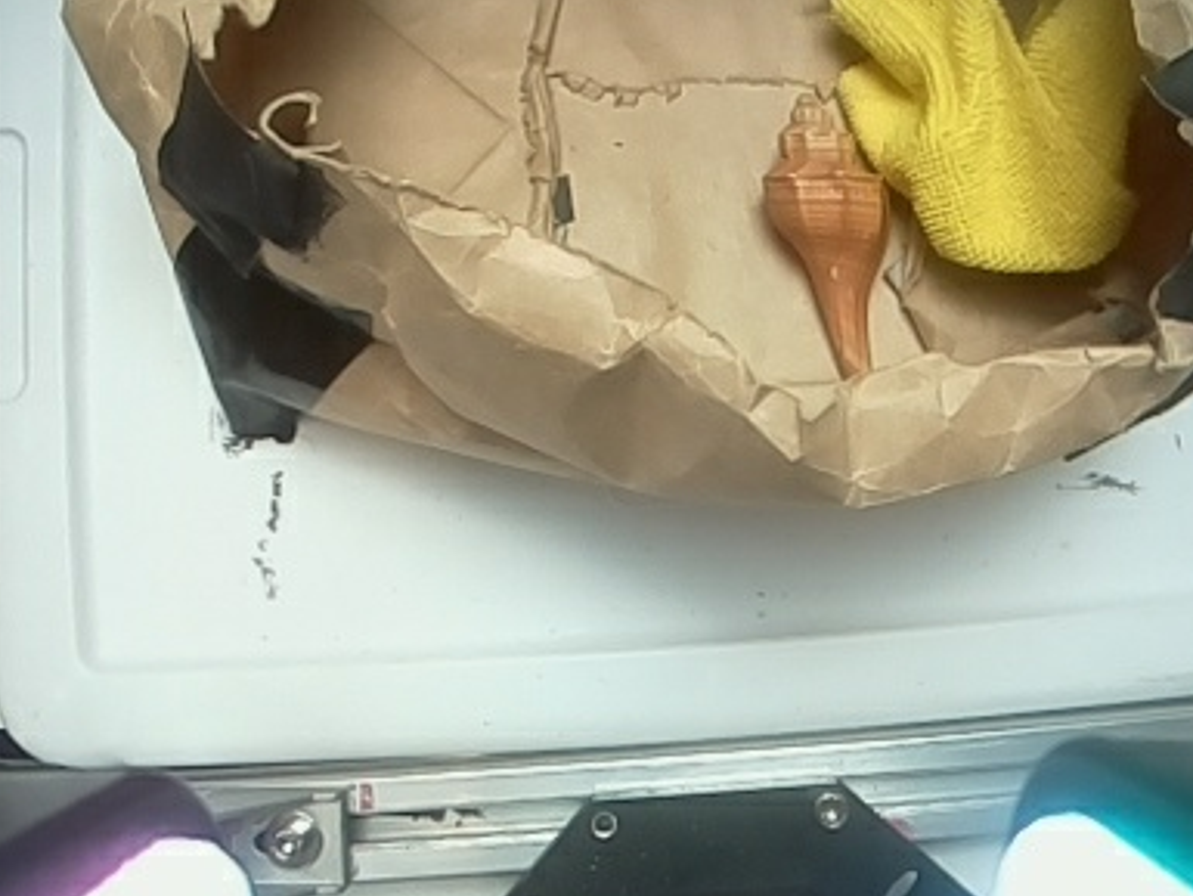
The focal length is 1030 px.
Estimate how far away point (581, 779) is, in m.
0.277
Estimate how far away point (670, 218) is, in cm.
28.3
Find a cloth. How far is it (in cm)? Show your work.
Pixel: (996, 106)
Endpoints: (837, 95), (1131, 111)
Apparent size = √((1131 - 837)² + (111 - 95)²) = 294 px
Actual size ≈ 7.6 cm
Depth = focal length · actual size / apparent size = 1030 · 7.6 / 294 = 26.6 cm
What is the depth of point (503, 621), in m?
0.278
